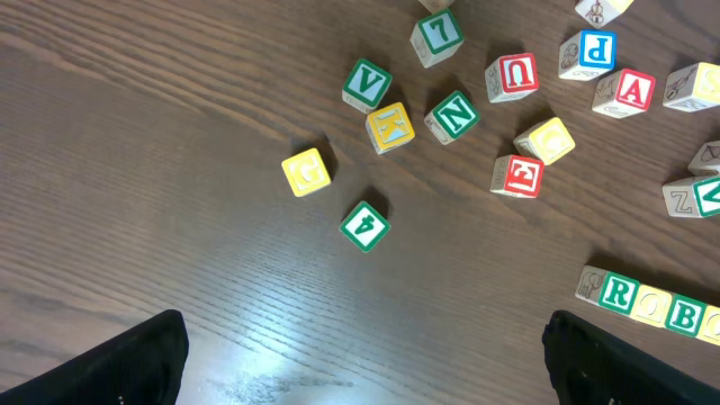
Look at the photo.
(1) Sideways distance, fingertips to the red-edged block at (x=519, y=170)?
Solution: Roughly 13 cm to the right.
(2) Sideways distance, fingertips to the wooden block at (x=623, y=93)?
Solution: Roughly 21 cm to the right.
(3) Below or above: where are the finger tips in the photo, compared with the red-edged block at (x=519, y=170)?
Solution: The finger tips appear below the red-edged block at (x=519, y=170) in the photo.
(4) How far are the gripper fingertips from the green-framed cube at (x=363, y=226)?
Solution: That's about 19 cm.
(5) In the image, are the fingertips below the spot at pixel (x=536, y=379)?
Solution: No.
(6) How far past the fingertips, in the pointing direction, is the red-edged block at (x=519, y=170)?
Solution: Approx. 20 cm.
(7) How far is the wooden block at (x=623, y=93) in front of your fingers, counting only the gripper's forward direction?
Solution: 24 cm.
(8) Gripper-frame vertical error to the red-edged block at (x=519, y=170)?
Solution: Move 3 cm down.
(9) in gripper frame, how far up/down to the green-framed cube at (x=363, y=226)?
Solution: Move 7 cm down.
